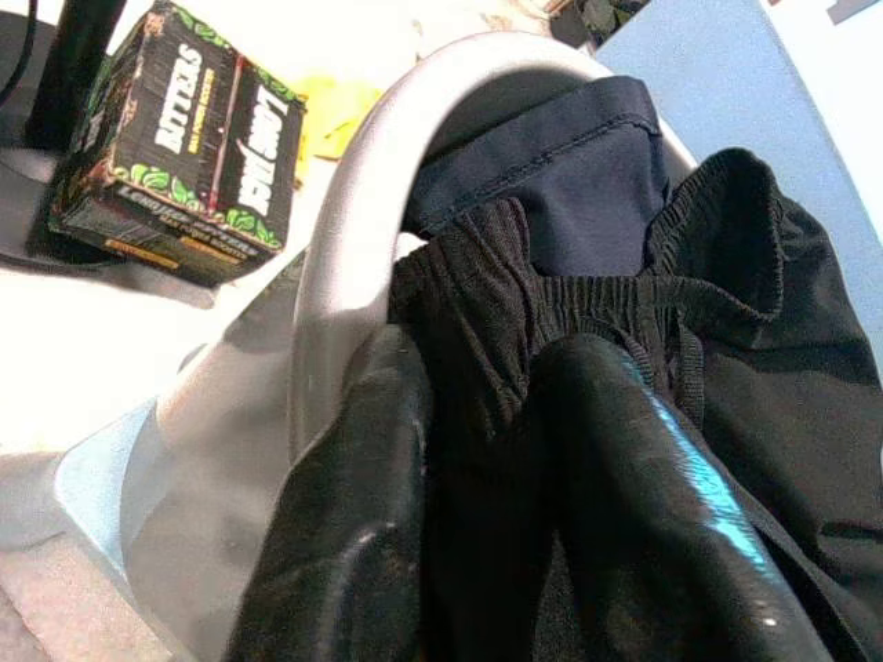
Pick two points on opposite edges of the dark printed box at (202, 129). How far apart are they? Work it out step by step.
Actual size ≈ 27.7 cm
Endpoints: (151, 264), (233, 49)
Size in pixels = √((233 − 151)² + (264 − 49)²) = 230 px
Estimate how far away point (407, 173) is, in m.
0.120
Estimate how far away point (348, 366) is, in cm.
9.5
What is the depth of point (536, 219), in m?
0.188
